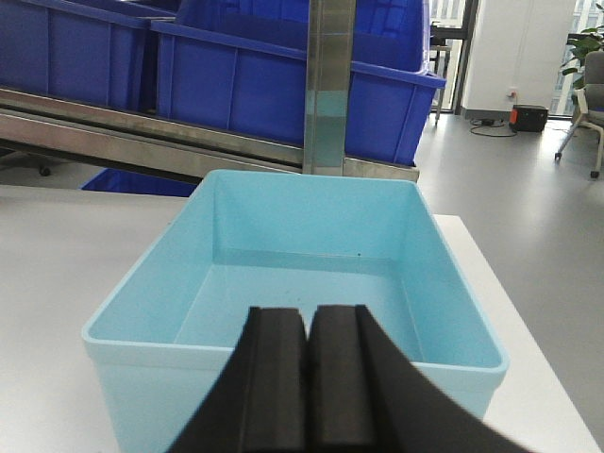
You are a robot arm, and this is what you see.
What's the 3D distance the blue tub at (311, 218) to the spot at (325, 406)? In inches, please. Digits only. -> 18.9
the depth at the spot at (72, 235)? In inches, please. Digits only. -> 23.9
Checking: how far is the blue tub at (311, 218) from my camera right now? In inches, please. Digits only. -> 22.0
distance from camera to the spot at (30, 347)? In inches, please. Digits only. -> 16.2
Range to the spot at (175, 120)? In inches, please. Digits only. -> 31.5
